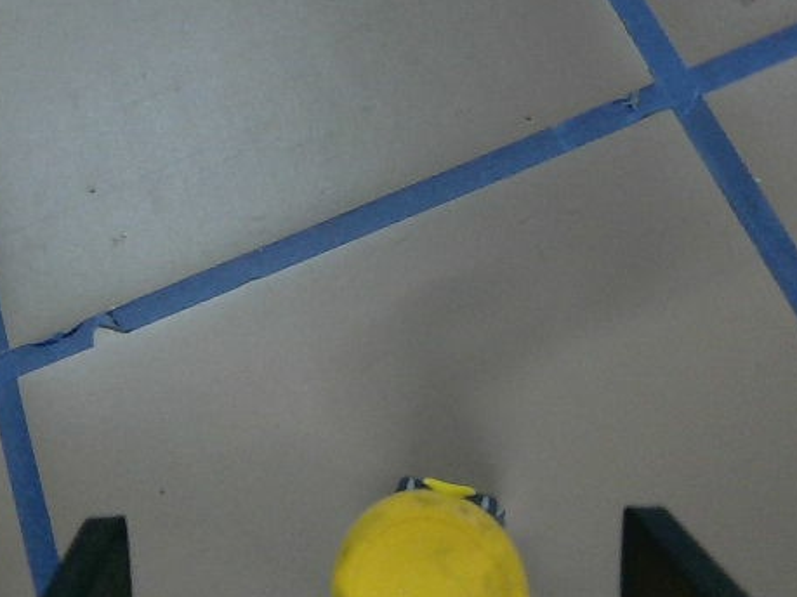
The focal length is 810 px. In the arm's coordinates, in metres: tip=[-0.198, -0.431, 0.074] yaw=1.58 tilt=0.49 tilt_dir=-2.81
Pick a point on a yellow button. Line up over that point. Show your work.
Yellow button: at (417, 535)
Where the gripper would land: (395, 537)
Gap right in the image: about 0.006 m
Gap up in the image: about 0.001 m
Image right, in the arm's axes = (cos(yaw), sin(yaw)) = (cos(1.58), sin(1.58)) = (-0.009, 1.000)
Image up, in the arm's axes = (-sin(yaw), cos(yaw)) = (-1.000, -0.009)
Move = gap right * image right + gap up * image up = 0.006 * (-0.009, 1.000) + 0.001 * (-1.000, -0.009) = (-0.001, 0.006) m
New position = tip + move = (-0.198, -0.431) + (-0.001, 0.006) = (-0.199, -0.425) m
Distance to move = sqrt((-0.001)^2 + 0.006^2) = 0.006 m
Lined up before the move (within 0.02 m)? 0.006 < 0.02, so yes
